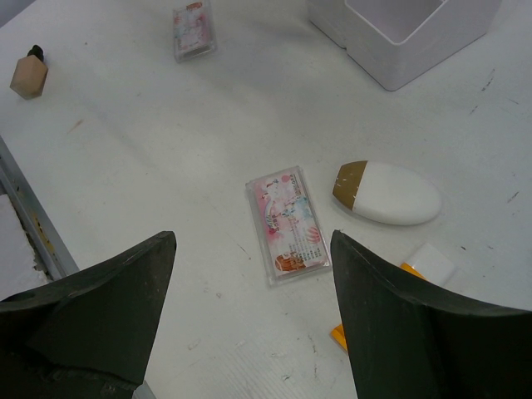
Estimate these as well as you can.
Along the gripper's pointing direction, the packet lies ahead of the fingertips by 11.2 cm.
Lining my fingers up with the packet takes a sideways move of 2.7 cm right.
